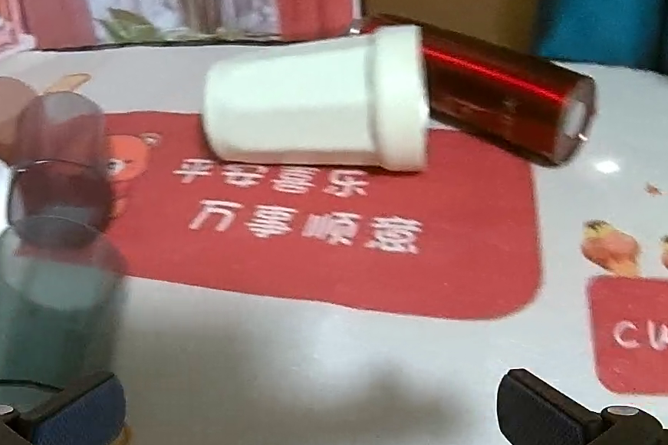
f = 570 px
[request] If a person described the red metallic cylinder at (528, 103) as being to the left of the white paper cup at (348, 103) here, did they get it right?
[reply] No
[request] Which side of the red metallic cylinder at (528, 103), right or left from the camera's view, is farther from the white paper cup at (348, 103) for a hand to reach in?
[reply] Right
